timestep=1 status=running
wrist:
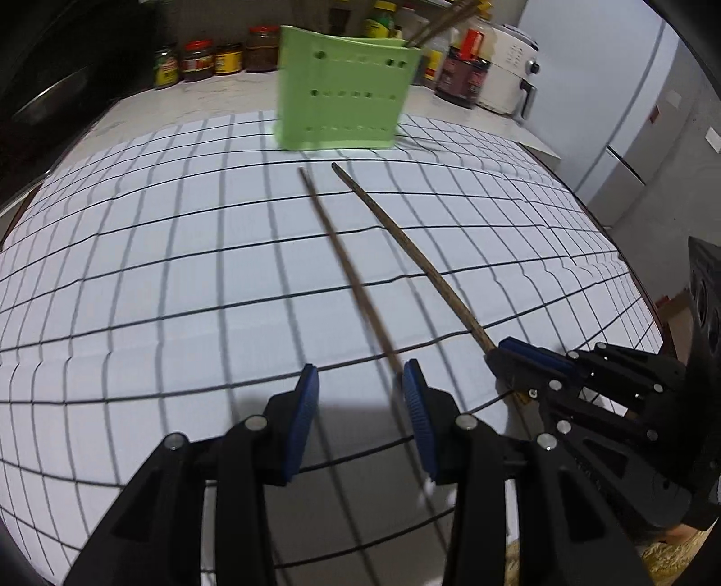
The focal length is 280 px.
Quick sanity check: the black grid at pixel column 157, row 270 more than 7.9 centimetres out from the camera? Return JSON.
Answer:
{"value": true}
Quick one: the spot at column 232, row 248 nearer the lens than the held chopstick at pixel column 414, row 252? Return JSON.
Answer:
{"value": true}
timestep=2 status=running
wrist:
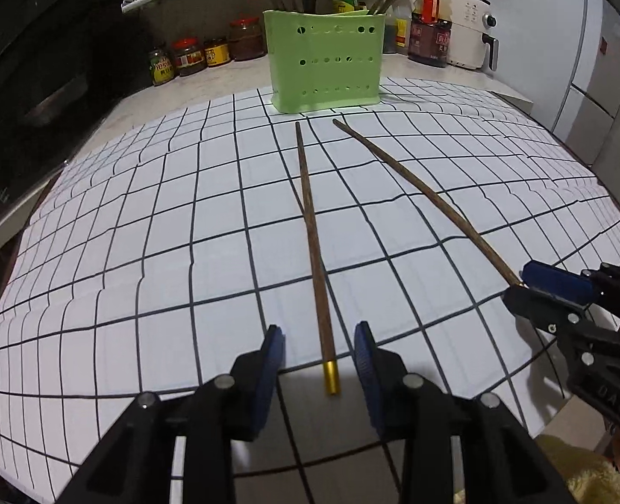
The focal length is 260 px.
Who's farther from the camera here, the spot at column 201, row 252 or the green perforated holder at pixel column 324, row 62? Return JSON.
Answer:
{"value": "green perforated holder at pixel column 324, row 62"}
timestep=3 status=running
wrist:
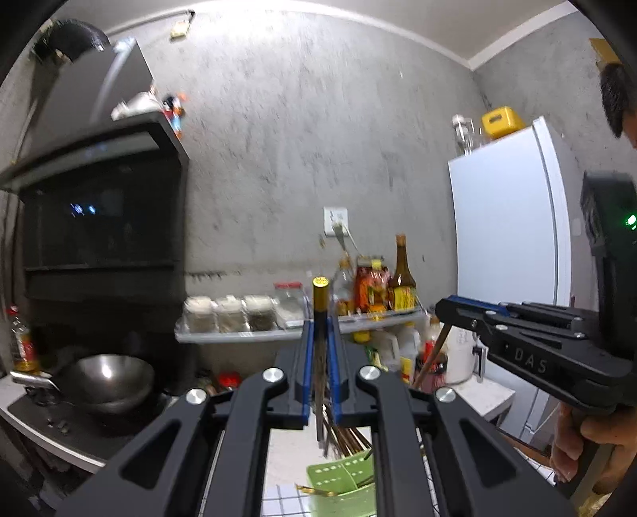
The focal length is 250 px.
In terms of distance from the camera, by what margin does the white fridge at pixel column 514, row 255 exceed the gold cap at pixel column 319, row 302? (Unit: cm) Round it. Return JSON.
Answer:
{"value_cm": 55}
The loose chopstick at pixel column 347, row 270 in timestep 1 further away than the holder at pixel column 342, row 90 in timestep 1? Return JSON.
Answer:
{"value": false}
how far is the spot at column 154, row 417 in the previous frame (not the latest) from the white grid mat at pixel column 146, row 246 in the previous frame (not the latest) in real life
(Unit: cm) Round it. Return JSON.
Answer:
{"value_cm": 15}
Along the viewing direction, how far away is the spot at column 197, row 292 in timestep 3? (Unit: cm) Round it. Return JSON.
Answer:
{"value_cm": 73}
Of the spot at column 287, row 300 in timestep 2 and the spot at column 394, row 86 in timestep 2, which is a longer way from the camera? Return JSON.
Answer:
{"value": "spot at column 394, row 86 in timestep 2"}
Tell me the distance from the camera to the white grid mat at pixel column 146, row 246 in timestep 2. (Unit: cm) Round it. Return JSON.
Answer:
{"value_cm": 17}
